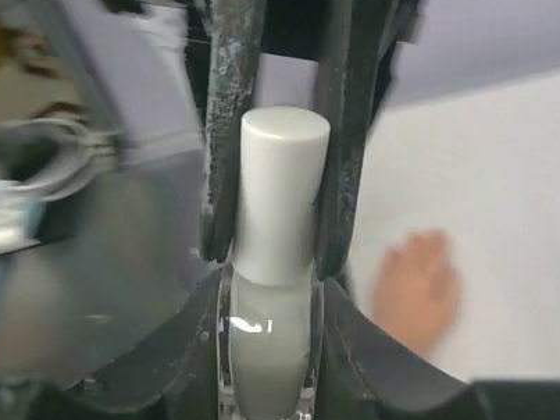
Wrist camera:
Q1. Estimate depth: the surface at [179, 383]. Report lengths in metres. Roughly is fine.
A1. roughly 0.08m

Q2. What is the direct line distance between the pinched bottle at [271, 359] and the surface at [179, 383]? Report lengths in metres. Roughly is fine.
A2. roughly 0.03m

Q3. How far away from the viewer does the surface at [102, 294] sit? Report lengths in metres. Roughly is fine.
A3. roughly 0.70m

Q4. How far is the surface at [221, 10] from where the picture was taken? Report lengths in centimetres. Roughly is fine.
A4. roughly 11cm

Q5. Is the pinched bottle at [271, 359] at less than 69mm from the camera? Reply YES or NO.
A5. NO

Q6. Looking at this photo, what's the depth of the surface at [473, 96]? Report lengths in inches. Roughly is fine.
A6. roughly 32in

